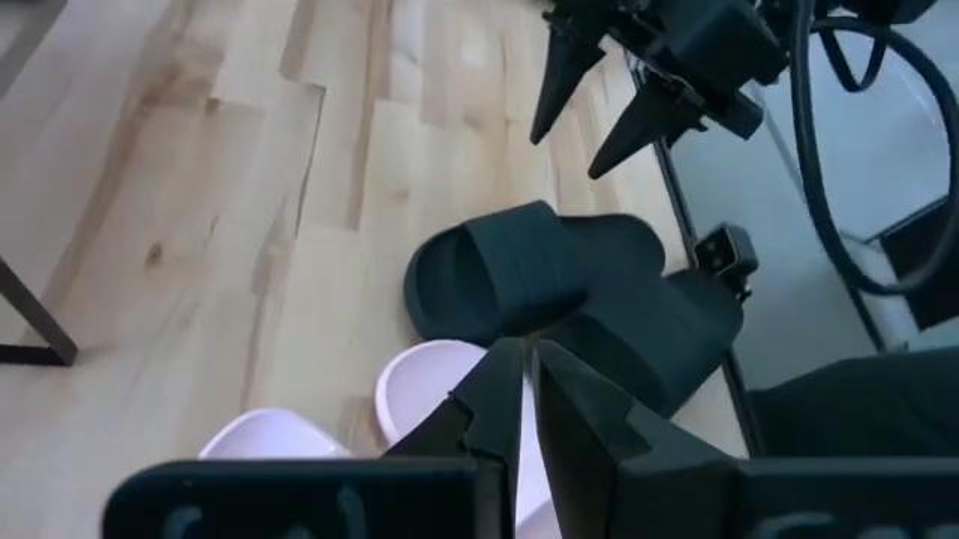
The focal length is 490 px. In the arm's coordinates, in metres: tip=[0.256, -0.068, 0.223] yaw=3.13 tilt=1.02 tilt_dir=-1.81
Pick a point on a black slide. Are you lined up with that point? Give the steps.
Black slide: at (504, 271)
Spot straight below the gripper: (371, 523)
Gap right in the image: about 0.060 m
Gap up in the image: about 0.151 m
Image right, in the arm's axes = (cos(yaw), sin(yaw)) = (cos(3.13), sin(3.13)) = (-1.000, 0.012)
Image up, in the arm's axes = (-sin(yaw), cos(yaw)) = (-0.012, -1.000)
Move = gap right * image right + gap up * image up = 0.060 * (-1.000, 0.012) + 0.151 * (-0.012, -1.000) = (-0.062, -0.150) m
Target = tip + move = (0.256, -0.068) + (-0.062, -0.150) = (0.194, -0.218) m
Distance to move = sqrt((-0.062)^2 + (-0.150)^2) = 0.162 m
Lined up (within 0.02 m)? 0.162 >= 0.02, so no
